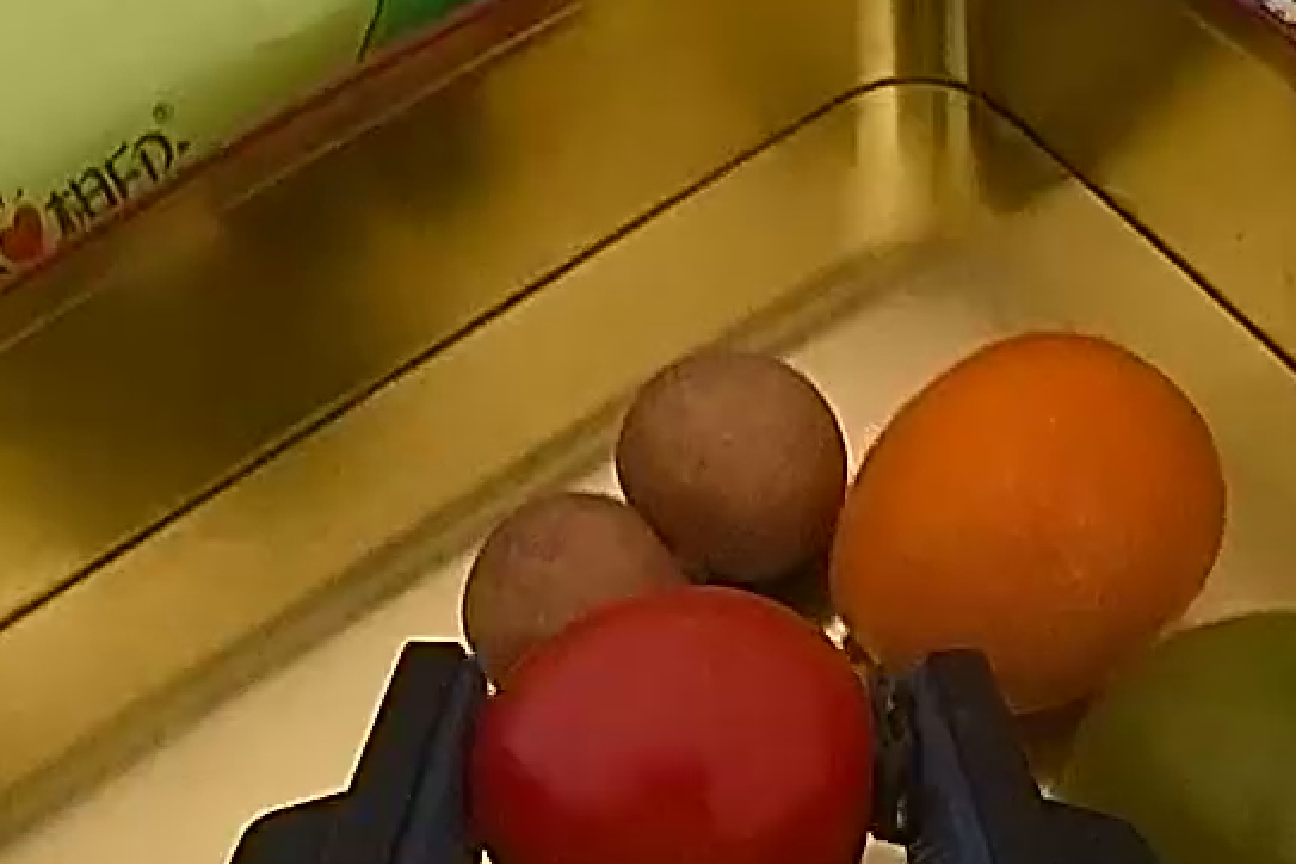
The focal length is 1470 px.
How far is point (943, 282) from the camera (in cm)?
18.8
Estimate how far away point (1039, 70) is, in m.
0.179
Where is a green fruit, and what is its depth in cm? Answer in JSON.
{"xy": [1280, 757], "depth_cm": 11.3}
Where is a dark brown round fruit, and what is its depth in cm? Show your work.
Position in the image: (738, 457)
Endpoints: (664, 539), (814, 389)
Apparent size = √((814 − 664)² + (539 − 389)²) = 212 px
True size ≈ 2.2 cm
Depth = focal length × true size / apparent size = 1470 × 2.2 / 212 = 15.3 cm
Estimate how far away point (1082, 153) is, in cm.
18.2
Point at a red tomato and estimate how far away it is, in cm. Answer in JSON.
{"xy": [671, 779], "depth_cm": 10.6}
